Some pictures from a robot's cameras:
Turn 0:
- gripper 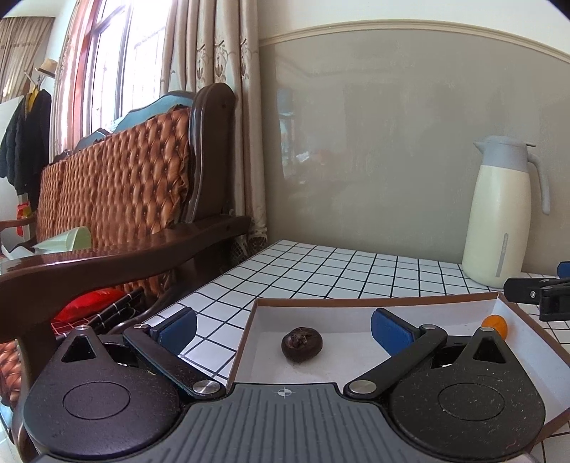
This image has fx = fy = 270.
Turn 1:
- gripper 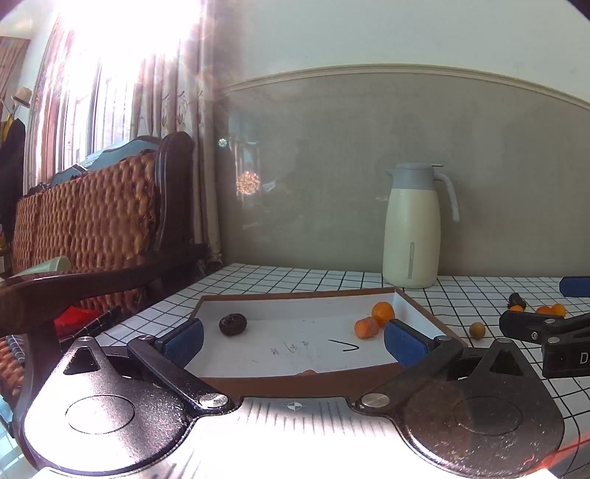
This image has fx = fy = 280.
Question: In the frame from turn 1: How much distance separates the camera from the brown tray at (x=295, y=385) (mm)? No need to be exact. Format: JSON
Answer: {"value_mm": 236}

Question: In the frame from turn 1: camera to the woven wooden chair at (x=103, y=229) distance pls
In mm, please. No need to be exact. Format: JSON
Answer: {"value_mm": 716}

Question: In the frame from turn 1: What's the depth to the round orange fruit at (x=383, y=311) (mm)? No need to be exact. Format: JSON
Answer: {"value_mm": 397}

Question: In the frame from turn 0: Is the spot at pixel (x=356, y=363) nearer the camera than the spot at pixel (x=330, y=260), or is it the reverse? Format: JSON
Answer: {"value": "spot at pixel (x=356, y=363)"}

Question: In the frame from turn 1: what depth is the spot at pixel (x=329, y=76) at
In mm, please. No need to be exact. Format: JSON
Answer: {"value_mm": 646}

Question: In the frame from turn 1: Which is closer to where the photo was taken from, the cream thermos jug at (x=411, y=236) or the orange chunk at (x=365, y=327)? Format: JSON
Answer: {"value": "orange chunk"}

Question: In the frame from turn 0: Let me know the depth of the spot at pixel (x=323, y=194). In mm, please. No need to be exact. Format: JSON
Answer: {"value_mm": 628}

